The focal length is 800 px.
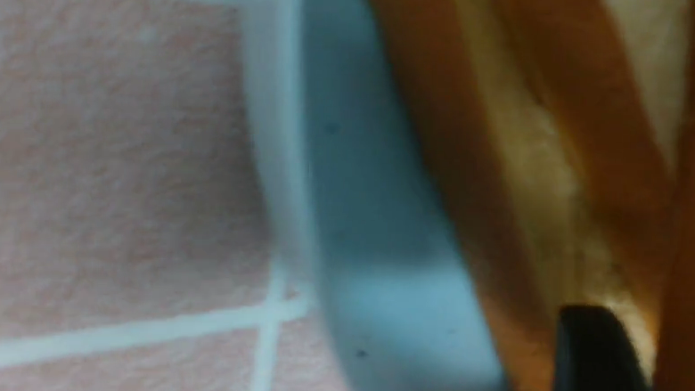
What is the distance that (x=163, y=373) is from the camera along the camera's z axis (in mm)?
93

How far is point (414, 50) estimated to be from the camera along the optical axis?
10.1cm

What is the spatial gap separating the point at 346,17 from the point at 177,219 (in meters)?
0.032

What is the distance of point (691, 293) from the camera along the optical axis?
0.331ft

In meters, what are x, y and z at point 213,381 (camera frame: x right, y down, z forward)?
(-0.016, 0.022, 0.098)

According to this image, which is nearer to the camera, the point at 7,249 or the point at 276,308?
the point at 7,249

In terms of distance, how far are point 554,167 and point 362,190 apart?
2.5 cm

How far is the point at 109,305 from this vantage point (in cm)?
8.7

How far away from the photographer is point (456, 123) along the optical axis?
0.103 m

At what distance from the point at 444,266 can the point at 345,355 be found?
0.066 feet

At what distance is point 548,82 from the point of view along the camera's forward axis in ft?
0.323

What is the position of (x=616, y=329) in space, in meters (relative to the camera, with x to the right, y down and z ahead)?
(0.035, 0.018, 0.104)

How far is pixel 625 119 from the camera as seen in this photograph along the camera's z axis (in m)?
0.091

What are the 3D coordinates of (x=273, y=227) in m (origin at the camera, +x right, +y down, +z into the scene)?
(-0.009, 0.004, 0.099)

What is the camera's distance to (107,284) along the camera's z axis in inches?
3.38

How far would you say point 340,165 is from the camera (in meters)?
0.104

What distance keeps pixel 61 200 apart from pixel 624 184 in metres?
0.065

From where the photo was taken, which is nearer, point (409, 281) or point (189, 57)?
point (189, 57)

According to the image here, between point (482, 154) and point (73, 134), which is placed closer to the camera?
point (73, 134)
